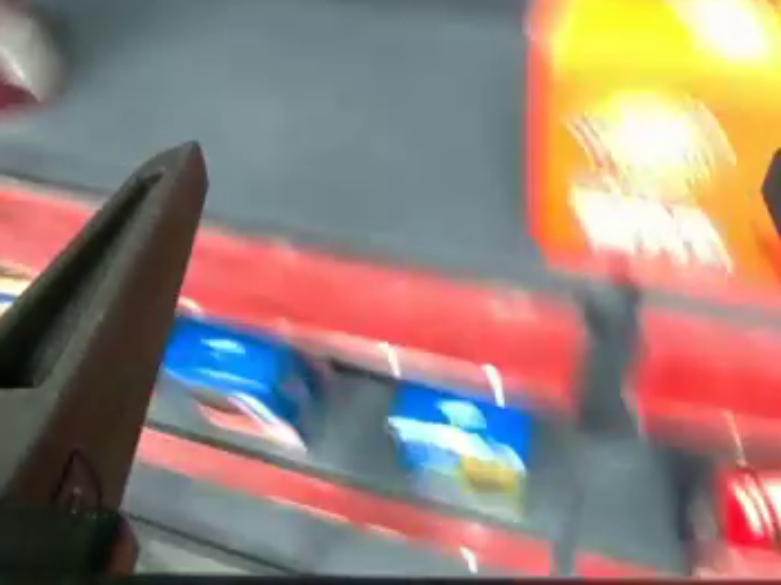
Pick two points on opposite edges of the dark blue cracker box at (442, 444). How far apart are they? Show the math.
Real size ~ 10.6 cm
Edge pixels: (390, 430), (526, 466)
Apparent size = sqrt((526 - 390)**2 + (466 - 430)**2) = 141 px
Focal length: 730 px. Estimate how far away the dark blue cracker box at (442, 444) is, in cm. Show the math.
Depth = focal length * real size / apparent size = 730 * 10.6 / 141 = 54.9 cm
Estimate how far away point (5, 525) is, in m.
0.06
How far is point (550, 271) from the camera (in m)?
0.28
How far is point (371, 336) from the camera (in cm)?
31.2
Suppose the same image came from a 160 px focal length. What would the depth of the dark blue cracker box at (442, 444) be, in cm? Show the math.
Depth = focal length * real size / apparent size = 160 * 10.6 / 141 = 12.0 cm
